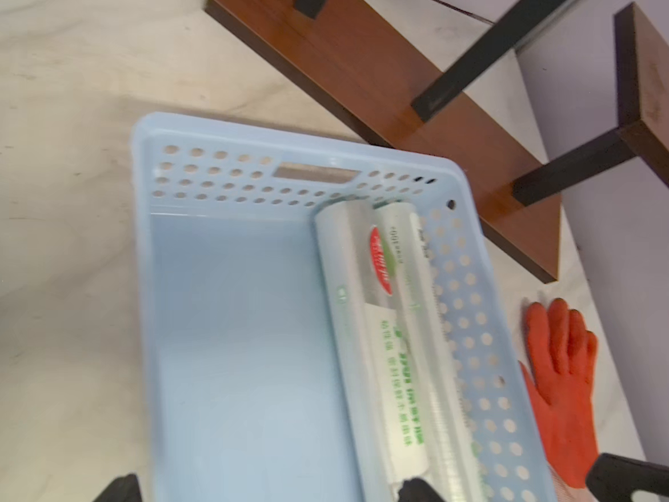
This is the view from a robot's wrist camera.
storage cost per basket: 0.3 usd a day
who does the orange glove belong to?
can't tell from the photo
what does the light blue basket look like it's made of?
it seems to be made of plastic.
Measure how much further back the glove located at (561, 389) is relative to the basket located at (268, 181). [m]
Roughly 0.183 m
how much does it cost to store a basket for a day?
it costs 0.3 usd a day.
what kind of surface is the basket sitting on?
a pale, marble-look floor
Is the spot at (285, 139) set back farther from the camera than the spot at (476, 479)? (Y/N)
N
